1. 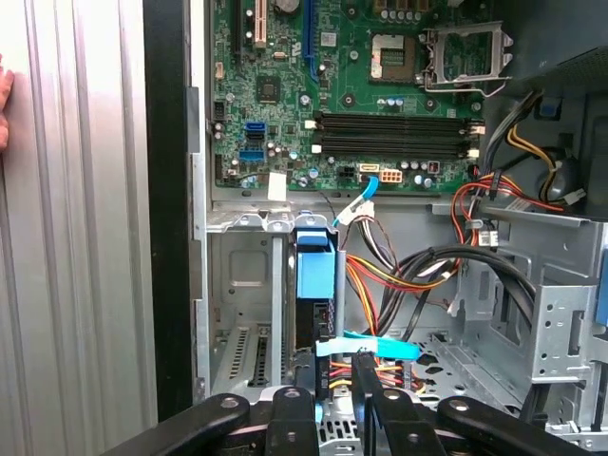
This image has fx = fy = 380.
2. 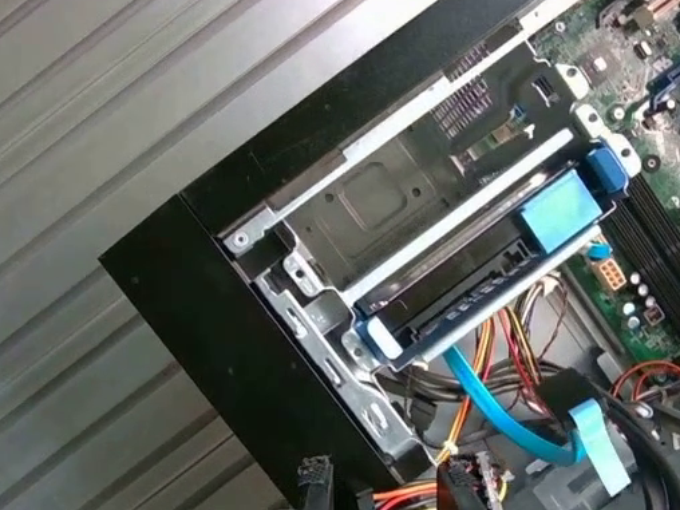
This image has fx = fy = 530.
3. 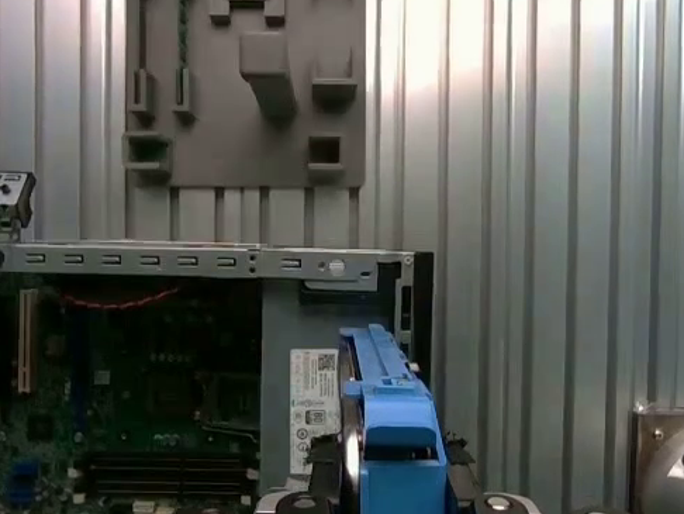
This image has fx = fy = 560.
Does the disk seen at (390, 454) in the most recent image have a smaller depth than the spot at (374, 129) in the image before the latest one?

yes

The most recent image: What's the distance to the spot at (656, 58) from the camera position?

19.7 inches

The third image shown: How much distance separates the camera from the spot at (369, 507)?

5.1 inches

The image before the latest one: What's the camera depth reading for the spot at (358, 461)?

7.1 inches

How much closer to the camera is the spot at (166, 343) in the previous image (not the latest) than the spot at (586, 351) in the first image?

1.9 inches

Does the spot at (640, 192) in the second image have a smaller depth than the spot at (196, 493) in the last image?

yes

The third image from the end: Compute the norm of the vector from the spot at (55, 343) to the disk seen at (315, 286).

12.2 inches

